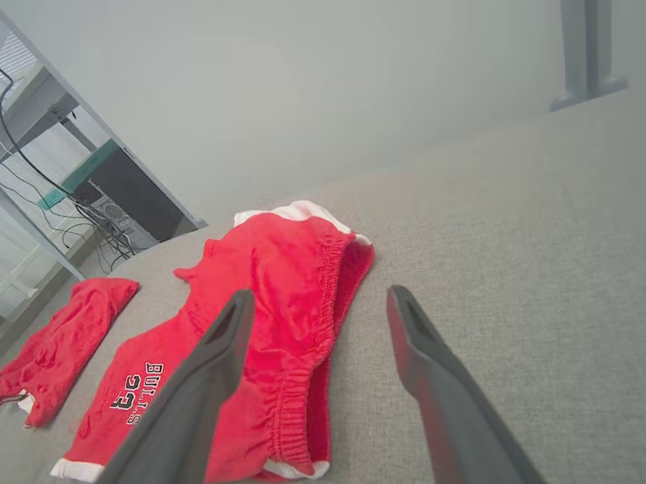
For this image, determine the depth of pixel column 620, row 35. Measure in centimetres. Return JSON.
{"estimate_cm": 50.4}
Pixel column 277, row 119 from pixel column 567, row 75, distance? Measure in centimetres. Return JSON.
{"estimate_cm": 52.1}
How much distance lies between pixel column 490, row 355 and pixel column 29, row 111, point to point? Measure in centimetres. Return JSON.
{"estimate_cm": 118.8}
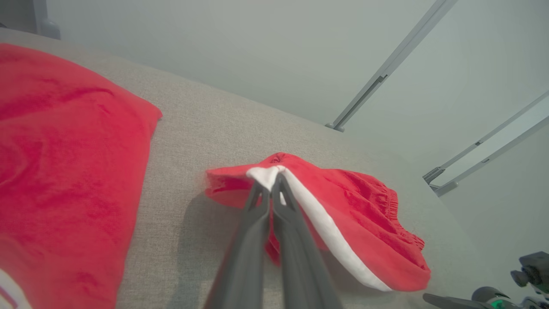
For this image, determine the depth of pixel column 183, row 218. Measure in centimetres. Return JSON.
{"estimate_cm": 19.6}
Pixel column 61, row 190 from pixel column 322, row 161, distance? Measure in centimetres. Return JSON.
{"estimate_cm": 36.3}
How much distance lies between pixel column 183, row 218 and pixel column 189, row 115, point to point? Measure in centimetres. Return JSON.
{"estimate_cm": 15.5}
